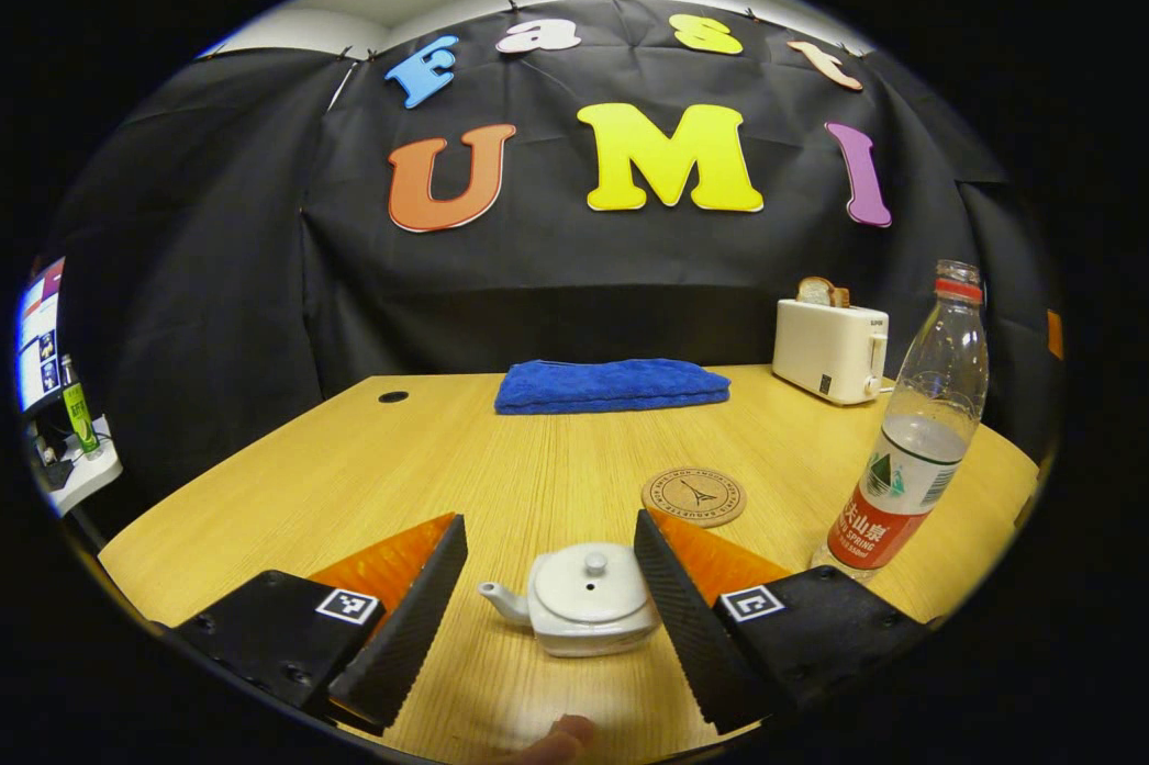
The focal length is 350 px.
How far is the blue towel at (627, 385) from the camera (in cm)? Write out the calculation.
Actual span ≈ 33.1 cm
Edges: (499, 388), (729, 383)
Apparent span = sqrt((729 - 499)^2 + (388 - 383)^2) = 230 px
Distance = focal length * actual span / apparent span = 350 * 33.1 / 230 = 50.4 cm
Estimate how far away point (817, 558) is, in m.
0.15
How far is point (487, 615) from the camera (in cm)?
15.7
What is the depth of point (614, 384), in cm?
48.1
